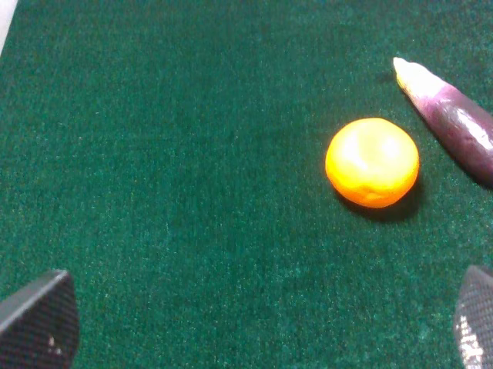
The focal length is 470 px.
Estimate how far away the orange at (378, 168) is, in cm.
31.0
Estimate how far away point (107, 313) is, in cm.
30.2
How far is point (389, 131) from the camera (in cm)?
31.5
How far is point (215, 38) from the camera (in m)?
0.433
